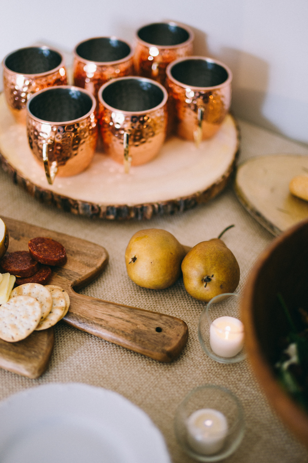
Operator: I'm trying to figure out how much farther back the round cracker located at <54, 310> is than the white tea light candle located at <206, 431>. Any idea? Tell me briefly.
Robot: Approximately 9.4 cm.
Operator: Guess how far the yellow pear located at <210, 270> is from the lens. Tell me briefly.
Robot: About 60.0 cm from the camera.
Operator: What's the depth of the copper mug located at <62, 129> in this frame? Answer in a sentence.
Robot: The camera is 68.0 cm from the copper mug located at <62, 129>.
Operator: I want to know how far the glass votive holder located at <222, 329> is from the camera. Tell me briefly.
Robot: Roughly 56.8 cm.
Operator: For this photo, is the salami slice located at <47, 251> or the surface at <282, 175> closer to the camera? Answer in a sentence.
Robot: The salami slice located at <47, 251> is in front.
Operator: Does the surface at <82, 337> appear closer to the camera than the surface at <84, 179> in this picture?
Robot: Yes.
